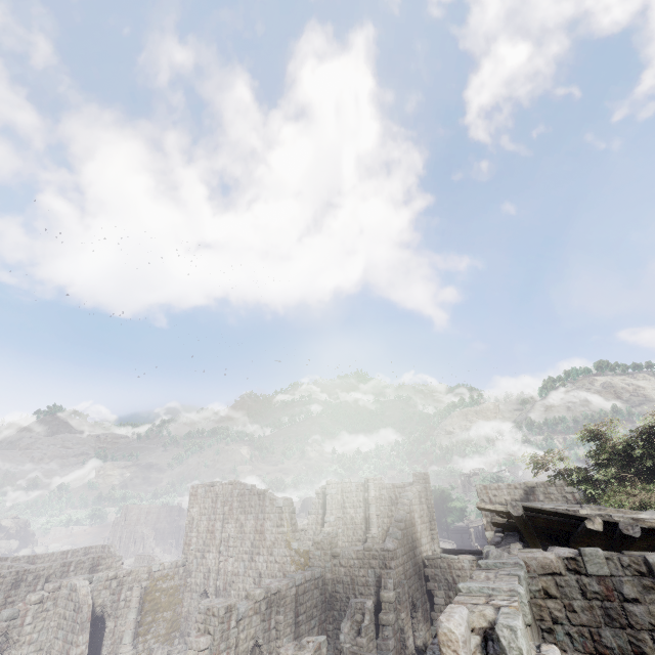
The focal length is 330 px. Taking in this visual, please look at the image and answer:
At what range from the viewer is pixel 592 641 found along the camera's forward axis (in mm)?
6449

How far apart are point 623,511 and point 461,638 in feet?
48.9

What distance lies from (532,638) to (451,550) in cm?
2701

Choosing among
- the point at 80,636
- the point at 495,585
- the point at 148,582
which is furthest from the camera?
the point at 148,582

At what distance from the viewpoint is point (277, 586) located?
60.8ft

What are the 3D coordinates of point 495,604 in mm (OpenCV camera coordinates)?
(1964, 3229, 3820)

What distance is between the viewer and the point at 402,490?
1222 inches

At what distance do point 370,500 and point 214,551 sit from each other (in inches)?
575

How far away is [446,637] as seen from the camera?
320 centimetres

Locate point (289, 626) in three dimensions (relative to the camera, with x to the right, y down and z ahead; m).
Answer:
(-2.12, 16.55, 18.11)

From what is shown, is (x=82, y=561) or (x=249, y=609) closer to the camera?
(x=249, y=609)

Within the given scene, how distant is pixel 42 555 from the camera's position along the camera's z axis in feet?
102

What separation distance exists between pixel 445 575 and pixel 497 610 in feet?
84.8

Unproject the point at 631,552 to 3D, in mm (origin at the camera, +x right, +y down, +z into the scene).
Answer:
(6490, 4788, 6980)

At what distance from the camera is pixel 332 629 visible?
21.1 meters

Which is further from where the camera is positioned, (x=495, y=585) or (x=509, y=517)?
(x=509, y=517)

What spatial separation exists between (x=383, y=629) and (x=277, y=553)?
31.6 ft

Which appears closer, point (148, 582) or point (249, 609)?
point (249, 609)

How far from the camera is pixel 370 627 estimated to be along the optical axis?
53.0ft

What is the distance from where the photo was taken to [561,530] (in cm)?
959

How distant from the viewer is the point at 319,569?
869 inches

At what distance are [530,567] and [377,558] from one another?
1744 cm

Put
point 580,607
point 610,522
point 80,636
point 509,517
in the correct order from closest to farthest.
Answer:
point 580,607 → point 610,522 → point 509,517 → point 80,636
